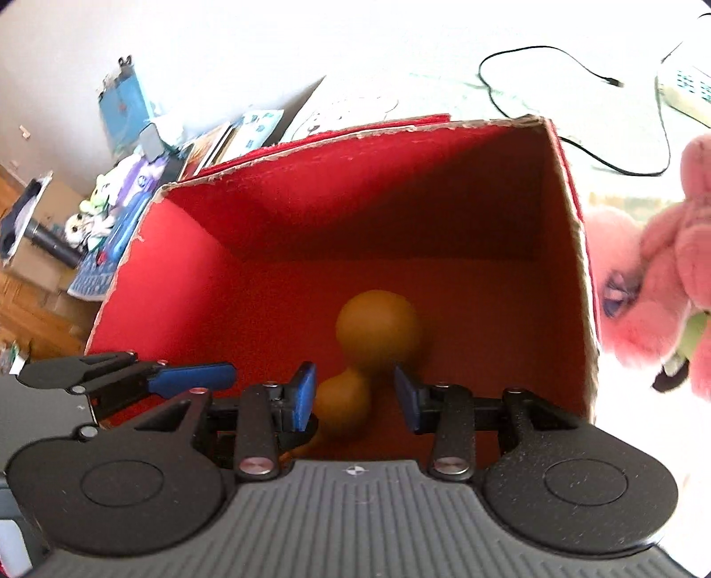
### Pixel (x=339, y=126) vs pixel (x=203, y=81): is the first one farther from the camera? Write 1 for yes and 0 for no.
0

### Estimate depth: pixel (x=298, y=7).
34.0 cm

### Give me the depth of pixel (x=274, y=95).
49.3 cm

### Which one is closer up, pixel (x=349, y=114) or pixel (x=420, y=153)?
pixel (x=420, y=153)

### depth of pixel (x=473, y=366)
17.8 cm

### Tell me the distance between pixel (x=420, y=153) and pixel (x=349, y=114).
25.8 cm

